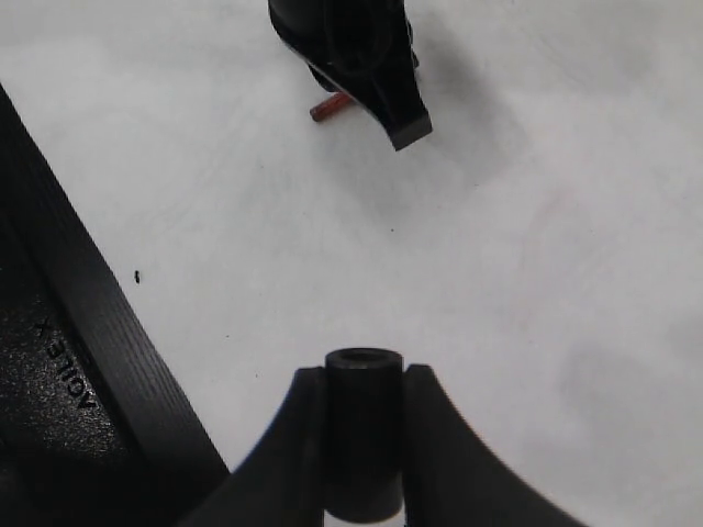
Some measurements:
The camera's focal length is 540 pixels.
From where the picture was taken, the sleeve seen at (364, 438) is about 10.4 centimetres away.
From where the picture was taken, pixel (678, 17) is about 30.7 centimetres away.
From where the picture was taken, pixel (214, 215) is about 33.6 centimetres away.
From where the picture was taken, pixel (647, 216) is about 29.8 centimetres away.
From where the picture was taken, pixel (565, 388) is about 29.4 centimetres away.
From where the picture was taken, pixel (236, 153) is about 34.0 centimetres away.
